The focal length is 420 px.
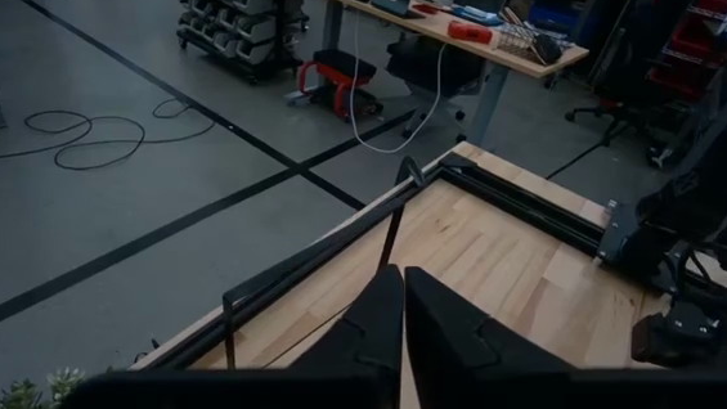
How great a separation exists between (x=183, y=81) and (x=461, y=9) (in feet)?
6.503

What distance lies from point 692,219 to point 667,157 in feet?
10.254

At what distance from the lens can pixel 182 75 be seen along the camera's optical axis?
311.2 centimetres

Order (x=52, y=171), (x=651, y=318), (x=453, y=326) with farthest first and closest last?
(x=52, y=171) → (x=651, y=318) → (x=453, y=326)

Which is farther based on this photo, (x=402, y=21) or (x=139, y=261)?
(x=402, y=21)

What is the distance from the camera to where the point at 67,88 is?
2680 millimetres

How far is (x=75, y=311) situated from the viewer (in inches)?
57.08

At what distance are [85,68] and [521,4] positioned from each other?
3910 millimetres

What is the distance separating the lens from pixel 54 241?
66.27 inches

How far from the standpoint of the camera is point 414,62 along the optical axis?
2774mm

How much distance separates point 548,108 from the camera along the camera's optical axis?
3.779 m

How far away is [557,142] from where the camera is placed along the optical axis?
126.93 inches

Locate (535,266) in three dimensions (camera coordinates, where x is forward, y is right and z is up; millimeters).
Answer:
(655, 274, -99)

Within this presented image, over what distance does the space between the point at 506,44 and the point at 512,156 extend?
1.009 meters

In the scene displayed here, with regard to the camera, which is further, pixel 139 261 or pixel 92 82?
pixel 92 82

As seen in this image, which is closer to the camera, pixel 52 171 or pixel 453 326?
pixel 453 326

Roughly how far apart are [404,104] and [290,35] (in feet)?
3.556

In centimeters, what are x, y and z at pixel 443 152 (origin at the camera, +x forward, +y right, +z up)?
(285.3, 54.4, 35.3)

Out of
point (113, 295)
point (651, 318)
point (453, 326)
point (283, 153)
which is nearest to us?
point (453, 326)

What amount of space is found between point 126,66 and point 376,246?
3206 millimetres

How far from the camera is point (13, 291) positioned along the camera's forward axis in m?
1.473

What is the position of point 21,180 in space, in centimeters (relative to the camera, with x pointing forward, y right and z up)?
(193.4, -159.7, 11.0)

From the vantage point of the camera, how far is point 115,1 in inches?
161.26
